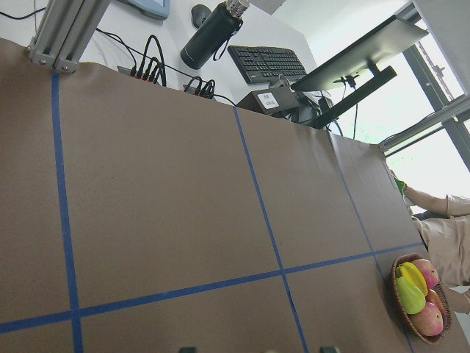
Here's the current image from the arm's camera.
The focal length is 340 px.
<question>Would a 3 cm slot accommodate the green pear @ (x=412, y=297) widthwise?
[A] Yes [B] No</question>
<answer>B</answer>
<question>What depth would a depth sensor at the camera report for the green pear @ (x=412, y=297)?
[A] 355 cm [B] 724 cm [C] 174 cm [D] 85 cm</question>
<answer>D</answer>
